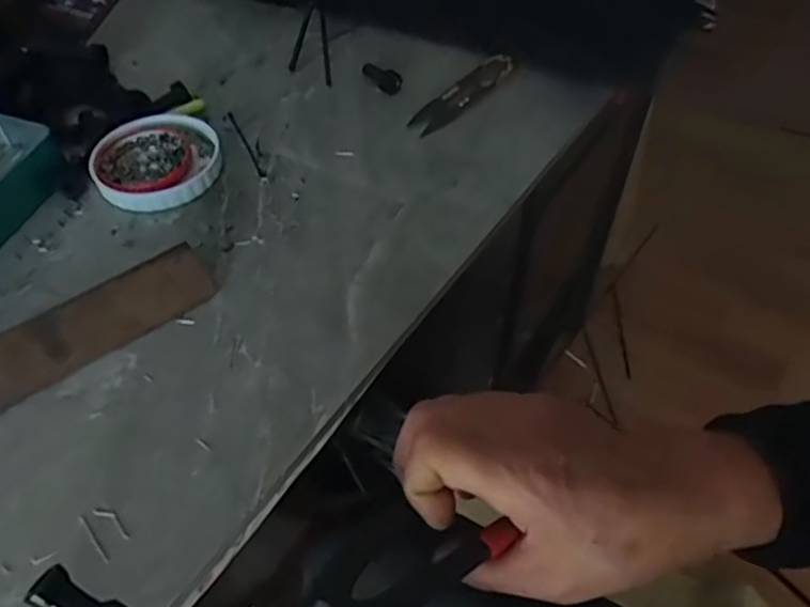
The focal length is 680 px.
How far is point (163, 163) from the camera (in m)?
0.476
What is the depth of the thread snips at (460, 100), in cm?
54.0
